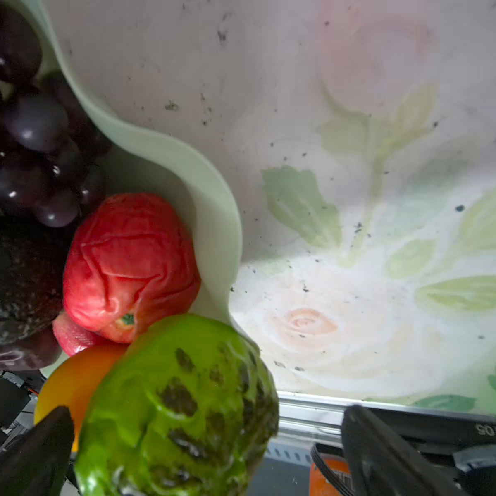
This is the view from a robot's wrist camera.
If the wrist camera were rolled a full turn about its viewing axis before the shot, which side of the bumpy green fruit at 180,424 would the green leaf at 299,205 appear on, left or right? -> right
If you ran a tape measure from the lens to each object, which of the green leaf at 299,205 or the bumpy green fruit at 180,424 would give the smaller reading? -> the bumpy green fruit
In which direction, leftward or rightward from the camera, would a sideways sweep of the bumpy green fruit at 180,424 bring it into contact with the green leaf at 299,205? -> rightward
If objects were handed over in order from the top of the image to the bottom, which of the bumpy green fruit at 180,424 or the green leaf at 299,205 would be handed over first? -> the green leaf
